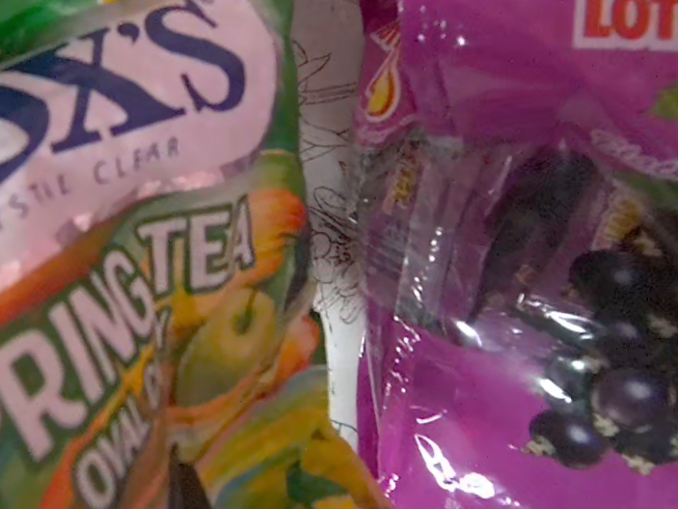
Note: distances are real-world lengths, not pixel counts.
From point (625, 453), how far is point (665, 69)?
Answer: Approx. 8.5 cm
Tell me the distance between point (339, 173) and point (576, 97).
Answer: Approx. 8.7 cm
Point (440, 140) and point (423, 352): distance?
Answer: Approx. 5.2 cm
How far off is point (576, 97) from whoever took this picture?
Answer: Approx. 15.0 cm
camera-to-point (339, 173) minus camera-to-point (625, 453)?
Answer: Approx. 3.4 cm
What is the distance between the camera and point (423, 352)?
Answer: Approx. 19.1 cm
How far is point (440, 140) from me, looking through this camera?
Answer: Approx. 17.1 cm
